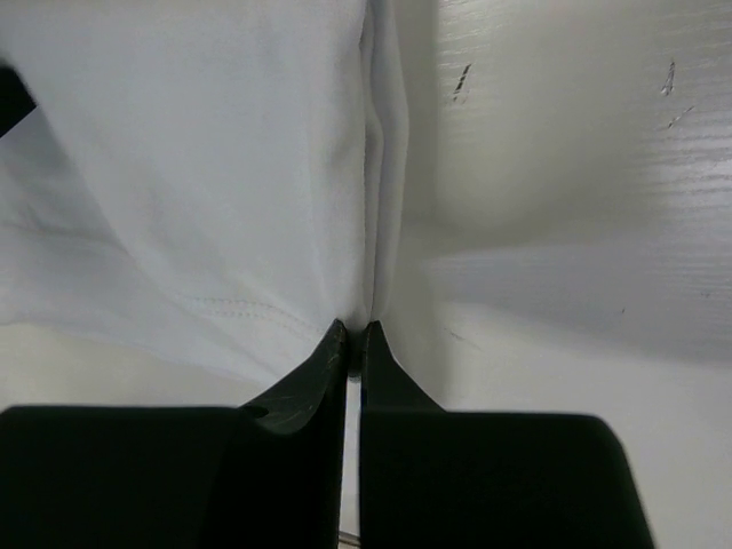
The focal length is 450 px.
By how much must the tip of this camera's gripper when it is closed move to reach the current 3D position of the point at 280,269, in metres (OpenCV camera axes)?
(-0.030, -0.020, 0.020)

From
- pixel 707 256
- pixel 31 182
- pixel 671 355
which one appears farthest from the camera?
pixel 31 182

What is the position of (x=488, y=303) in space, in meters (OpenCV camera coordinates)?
(0.040, 0.011, 0.159)

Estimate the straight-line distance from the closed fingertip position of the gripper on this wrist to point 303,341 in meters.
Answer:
0.049

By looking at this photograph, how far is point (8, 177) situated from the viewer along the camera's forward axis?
20.7cm

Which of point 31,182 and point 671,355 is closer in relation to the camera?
point 671,355

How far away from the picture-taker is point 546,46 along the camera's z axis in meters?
0.103

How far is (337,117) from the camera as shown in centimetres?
11.8

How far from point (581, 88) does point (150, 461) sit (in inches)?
4.49

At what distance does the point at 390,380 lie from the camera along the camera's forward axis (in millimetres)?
93

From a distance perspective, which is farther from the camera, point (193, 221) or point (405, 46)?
point (193, 221)

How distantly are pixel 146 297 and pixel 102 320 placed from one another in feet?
0.169

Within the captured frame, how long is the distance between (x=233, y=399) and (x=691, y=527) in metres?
0.247

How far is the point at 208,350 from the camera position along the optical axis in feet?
0.765

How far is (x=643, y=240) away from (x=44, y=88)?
205 mm

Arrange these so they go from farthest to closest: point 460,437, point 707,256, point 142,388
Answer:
point 142,388, point 707,256, point 460,437

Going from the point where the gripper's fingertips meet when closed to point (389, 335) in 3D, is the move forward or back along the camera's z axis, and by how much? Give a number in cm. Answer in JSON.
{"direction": "forward", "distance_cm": 4.0}

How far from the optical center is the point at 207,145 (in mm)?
150

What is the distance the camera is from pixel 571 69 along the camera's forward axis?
0.104m

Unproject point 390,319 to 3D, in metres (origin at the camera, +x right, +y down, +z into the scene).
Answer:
(0.006, 0.020, 0.182)

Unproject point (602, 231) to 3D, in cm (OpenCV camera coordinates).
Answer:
(6.4, -1.1, 12.7)

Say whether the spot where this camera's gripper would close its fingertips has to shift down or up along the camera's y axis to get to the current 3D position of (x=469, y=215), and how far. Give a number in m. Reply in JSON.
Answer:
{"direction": "up", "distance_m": 0.036}

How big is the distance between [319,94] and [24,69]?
0.119 metres

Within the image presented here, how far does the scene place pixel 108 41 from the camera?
13.9 cm

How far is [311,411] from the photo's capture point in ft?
0.249

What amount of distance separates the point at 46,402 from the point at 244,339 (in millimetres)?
373

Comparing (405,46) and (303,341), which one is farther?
(303,341)
